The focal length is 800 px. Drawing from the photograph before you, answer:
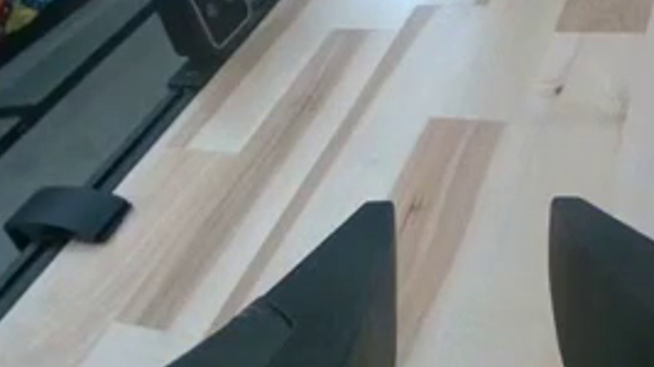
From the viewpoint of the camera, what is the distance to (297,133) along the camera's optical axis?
1.304 ft

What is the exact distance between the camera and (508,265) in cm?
30.0

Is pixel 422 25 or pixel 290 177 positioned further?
pixel 422 25

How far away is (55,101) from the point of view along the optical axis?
2284 mm

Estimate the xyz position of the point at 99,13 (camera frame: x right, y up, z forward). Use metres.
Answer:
(-0.742, 0.563, 2.639)

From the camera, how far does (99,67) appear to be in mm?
2380

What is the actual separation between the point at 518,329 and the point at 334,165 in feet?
0.42

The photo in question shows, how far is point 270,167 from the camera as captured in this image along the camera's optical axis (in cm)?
38.3

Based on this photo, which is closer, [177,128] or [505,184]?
[505,184]

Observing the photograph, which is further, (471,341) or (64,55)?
(64,55)

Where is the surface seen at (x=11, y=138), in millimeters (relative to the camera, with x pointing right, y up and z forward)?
(-836, 127, 2203)

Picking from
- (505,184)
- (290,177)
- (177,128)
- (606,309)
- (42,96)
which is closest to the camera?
(606,309)

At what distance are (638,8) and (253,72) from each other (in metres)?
0.21

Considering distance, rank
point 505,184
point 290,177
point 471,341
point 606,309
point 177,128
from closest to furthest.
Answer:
point 606,309
point 471,341
point 505,184
point 290,177
point 177,128

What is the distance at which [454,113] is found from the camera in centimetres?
37.5

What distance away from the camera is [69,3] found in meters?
2.53

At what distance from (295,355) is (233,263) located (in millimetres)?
280

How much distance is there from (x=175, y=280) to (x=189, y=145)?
0.09 metres

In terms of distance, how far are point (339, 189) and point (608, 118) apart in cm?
12.3

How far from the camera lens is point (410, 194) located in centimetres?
34.3

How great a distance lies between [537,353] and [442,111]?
14.4cm

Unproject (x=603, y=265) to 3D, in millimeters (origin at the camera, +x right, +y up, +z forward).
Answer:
(29, -9, 83)

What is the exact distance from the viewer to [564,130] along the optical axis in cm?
34.4
